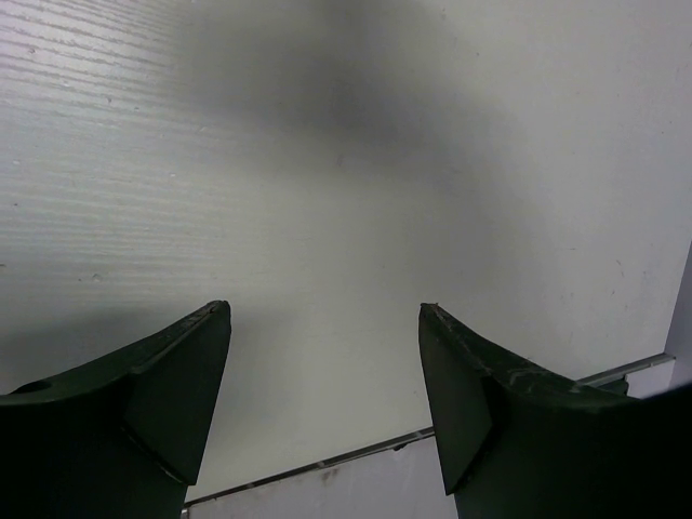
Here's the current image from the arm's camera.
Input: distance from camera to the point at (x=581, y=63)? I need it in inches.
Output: Estimated at 14.7 in.
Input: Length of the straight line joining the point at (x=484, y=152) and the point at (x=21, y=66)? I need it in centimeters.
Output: Straight line: 28.6 cm.
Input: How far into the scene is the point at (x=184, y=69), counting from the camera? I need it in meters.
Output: It's 0.195 m away.
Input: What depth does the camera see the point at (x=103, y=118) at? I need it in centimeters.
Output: 18.1 cm or so.
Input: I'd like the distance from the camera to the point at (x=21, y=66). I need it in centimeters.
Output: Somewhere near 16.2 cm.
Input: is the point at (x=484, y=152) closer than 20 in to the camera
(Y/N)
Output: Y
